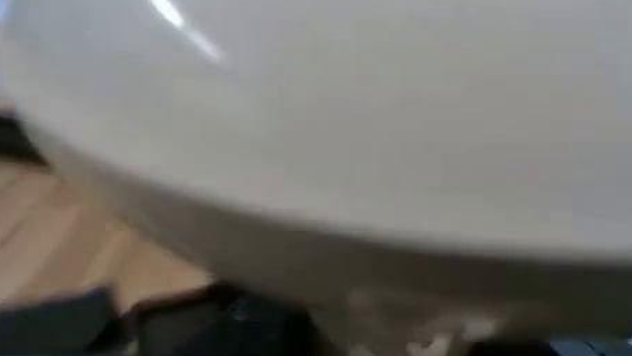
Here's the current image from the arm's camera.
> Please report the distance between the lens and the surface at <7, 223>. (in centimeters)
38.2 centimeters
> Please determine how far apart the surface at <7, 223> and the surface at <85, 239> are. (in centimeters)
6.8 centimeters
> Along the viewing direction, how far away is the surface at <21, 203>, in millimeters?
403 millimeters
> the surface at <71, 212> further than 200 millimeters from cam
yes
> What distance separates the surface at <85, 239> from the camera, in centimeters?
37.8 centimeters
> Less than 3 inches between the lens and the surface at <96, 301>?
no
